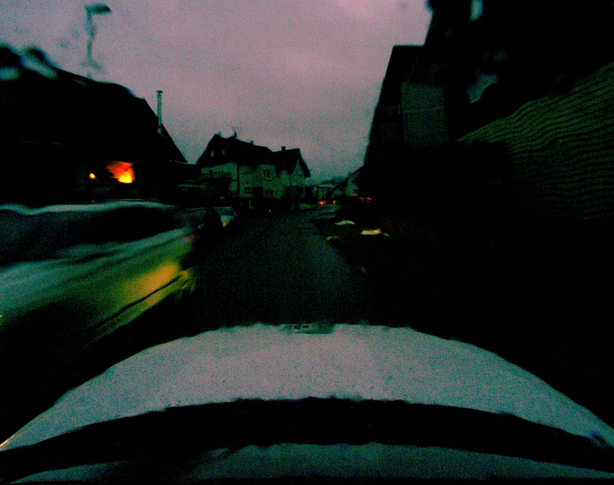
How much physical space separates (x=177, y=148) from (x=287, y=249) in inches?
497

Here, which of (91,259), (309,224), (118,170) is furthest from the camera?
(309,224)

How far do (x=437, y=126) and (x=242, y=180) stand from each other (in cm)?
3209

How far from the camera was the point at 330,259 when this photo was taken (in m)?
8.85

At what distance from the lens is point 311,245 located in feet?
39.0

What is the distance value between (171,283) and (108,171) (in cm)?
1893

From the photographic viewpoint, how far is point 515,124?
7.99 meters

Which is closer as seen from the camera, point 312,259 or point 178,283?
point 178,283

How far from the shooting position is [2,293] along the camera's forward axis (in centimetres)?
249

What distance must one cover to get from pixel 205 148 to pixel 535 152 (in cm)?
4700

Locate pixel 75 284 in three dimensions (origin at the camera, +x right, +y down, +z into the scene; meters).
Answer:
(-1.98, 0.35, 2.82)

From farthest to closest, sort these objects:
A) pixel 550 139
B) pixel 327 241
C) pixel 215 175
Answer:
pixel 215 175 > pixel 327 241 > pixel 550 139

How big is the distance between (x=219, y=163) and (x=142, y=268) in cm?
4657

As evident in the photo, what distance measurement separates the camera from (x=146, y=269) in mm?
3850

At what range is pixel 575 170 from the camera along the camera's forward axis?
651cm

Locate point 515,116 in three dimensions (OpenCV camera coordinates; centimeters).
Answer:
(527, -314, 793)

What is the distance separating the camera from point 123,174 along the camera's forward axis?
66.2ft

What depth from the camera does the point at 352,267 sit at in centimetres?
772

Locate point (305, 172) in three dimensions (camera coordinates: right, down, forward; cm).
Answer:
(-47, -1584, 7285)

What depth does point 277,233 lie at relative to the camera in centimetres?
1660

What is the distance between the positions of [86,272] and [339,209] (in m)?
27.3

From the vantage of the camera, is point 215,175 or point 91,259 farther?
point 215,175
